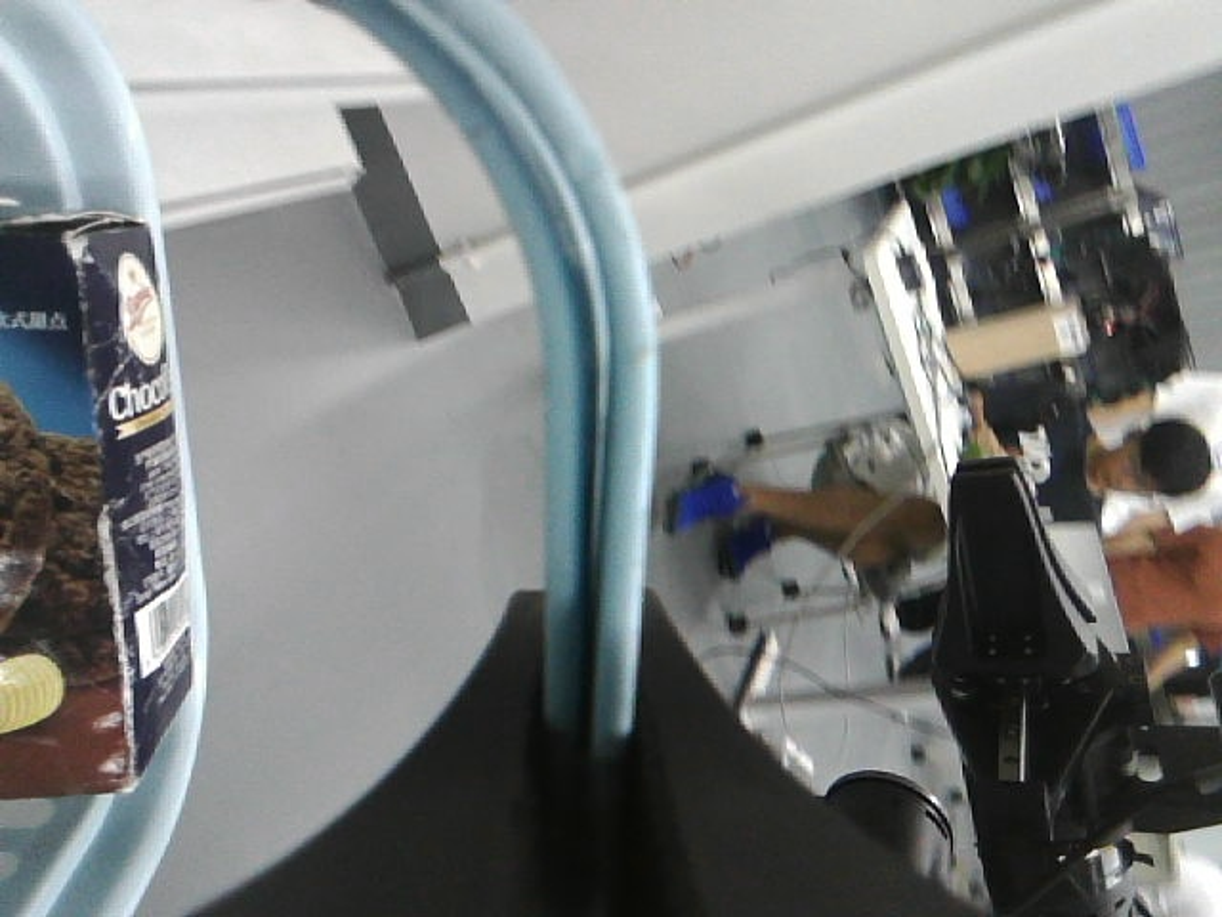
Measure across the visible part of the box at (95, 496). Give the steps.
Real size ≈ 12.6 cm
Endpoints: (95, 214), (95, 791)
Size in the image = 791 − 214 = 577 px
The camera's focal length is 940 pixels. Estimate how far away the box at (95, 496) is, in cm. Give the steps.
Distance = focal length × real size / size in the image = 940 × 12.6 / 577 = 20.5 cm
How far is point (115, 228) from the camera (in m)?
0.20
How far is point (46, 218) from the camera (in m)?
0.20
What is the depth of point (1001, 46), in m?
1.09
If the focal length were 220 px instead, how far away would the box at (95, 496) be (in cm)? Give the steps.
Distance = focal length × real size / size in the image = 220 × 12.6 / 577 = 4.8 cm
